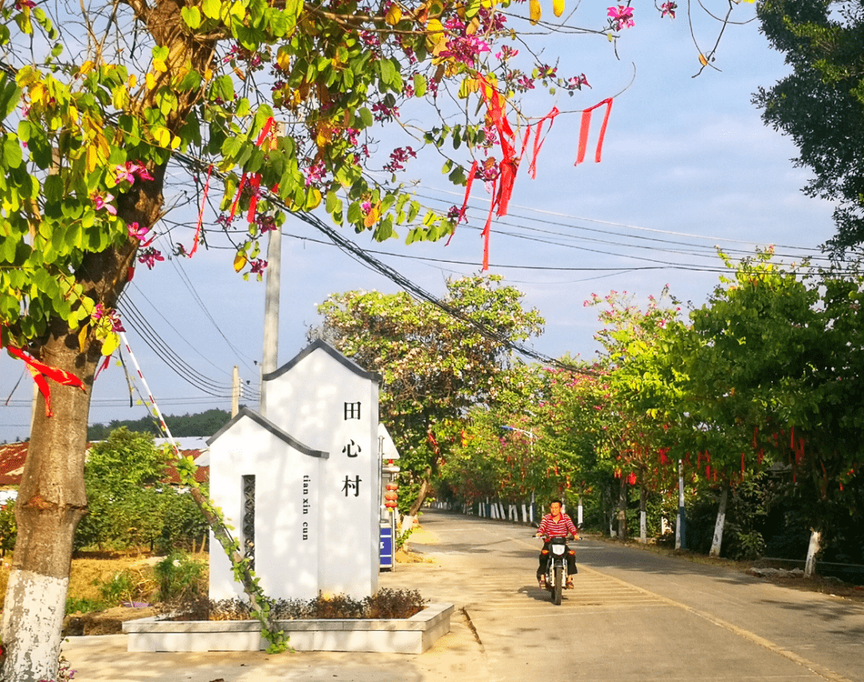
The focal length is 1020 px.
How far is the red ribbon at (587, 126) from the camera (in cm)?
569.9
